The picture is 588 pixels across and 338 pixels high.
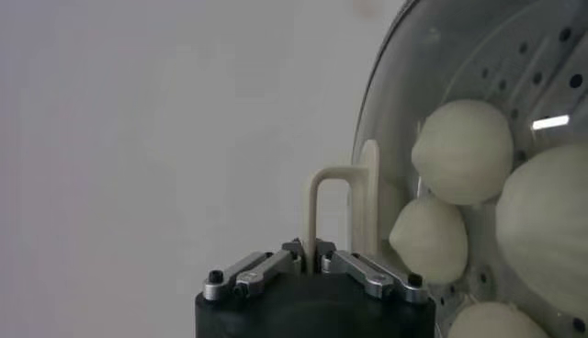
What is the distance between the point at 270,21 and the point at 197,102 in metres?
0.199

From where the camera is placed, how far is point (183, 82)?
54.3cm

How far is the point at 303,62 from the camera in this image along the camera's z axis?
55.0 cm

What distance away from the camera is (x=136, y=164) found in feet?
1.775

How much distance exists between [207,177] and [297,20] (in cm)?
32.8

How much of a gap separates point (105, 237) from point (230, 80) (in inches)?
14.04

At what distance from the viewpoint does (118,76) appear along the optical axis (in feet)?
1.795

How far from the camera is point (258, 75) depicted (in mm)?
548

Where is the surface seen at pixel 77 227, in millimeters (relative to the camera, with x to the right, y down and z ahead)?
(-387, 101, 532)

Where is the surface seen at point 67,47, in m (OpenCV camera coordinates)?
(-0.419, -0.226, 0.550)

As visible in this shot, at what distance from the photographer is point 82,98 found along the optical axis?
546 mm

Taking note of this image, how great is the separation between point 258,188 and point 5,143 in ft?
1.522

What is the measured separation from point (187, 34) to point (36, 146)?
0.340 meters

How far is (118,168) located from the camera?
0.540 meters

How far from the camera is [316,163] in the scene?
21.32 inches

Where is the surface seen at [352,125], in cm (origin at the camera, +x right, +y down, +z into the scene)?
(10.2, -8.1, 54.3)

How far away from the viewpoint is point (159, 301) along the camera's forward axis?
1.688ft

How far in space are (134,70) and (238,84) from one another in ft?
0.626
